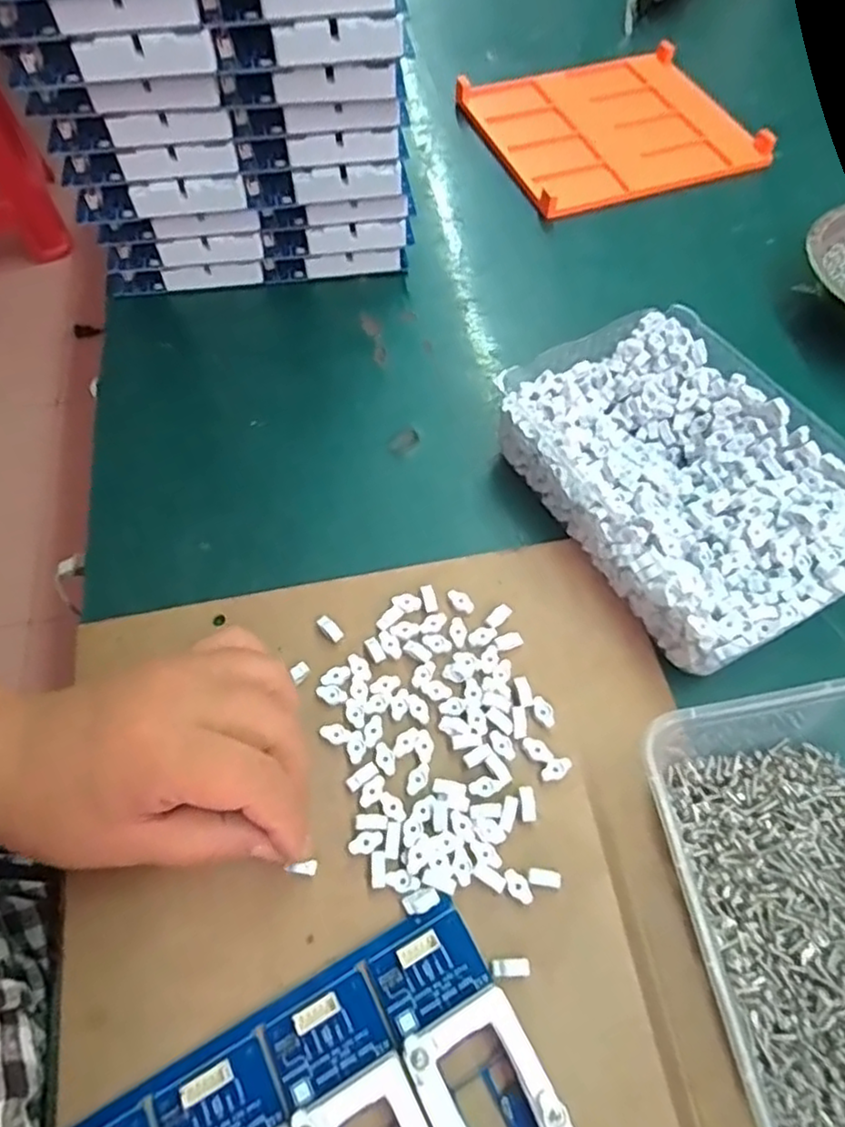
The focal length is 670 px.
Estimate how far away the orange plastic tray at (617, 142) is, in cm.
53.7
